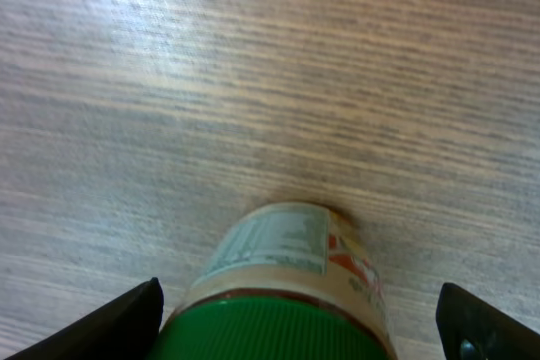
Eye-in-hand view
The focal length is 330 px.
Q: What distance is the ribbed green lid from the robot's fingertips in meters? Round it. Reply in plain English.
A: The fingertips are 0.03 meters from the ribbed green lid.
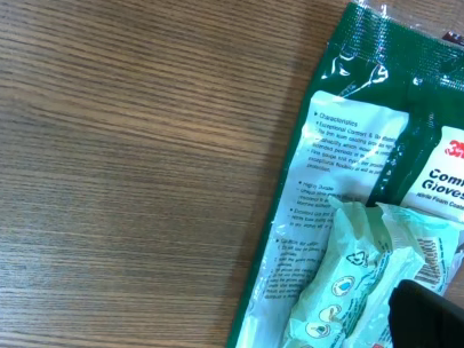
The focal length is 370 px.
Q: What distance is the package located at (422, 116) from the robot's fingertips in meters? Round it. Reply in plain English.
A: The fingertips are 0.16 meters from the package located at (422, 116).
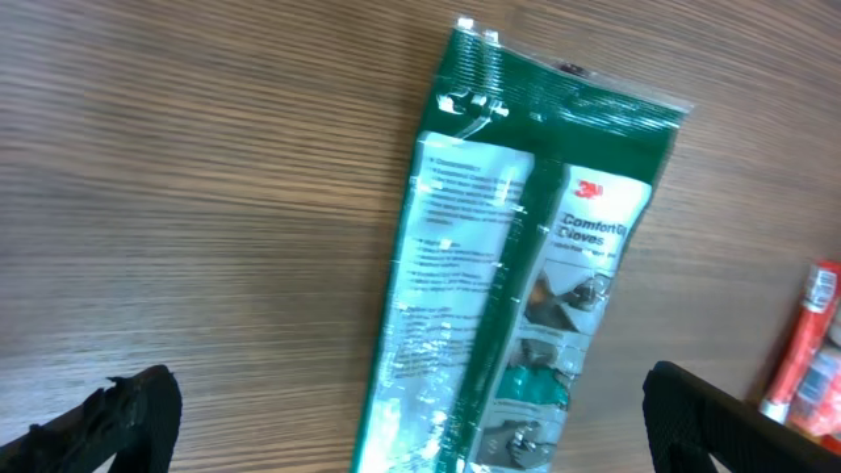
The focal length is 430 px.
Q: What distance is the barcode located at (819, 306) from the robot's fingertips in meters? Round it. Reply in plain English.
A: The fingertips are 0.39 meters from the barcode located at (819, 306).
